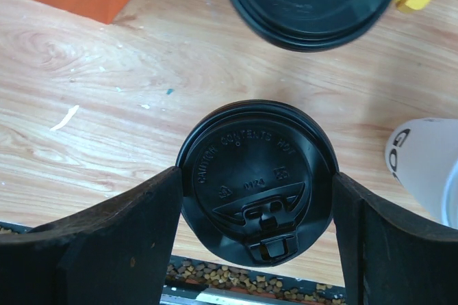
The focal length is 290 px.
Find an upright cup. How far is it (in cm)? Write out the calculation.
Pixel: (257, 158)
Edges: (250, 100), (268, 266)
Apparent size = √((268 - 250)² + (266 - 100)²) = 167 px
Physical size ≈ 8.7 cm
Distance from the camera = focal length · physical size / apparent size = 290 · 8.7 / 167 = 15.1 cm
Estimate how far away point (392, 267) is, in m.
0.072
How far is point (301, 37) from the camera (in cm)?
14.0
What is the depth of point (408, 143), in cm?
22.7
